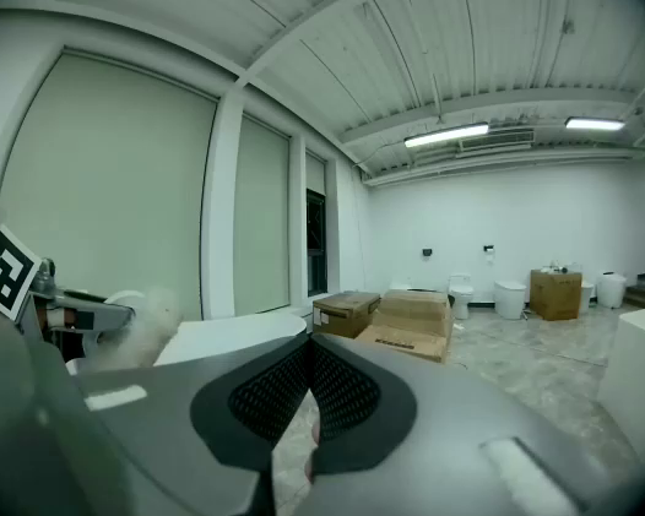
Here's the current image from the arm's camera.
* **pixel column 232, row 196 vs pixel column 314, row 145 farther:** pixel column 314, row 145
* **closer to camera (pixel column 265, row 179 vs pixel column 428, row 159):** pixel column 265, row 179
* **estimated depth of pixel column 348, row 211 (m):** 2.84
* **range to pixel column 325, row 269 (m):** 2.73
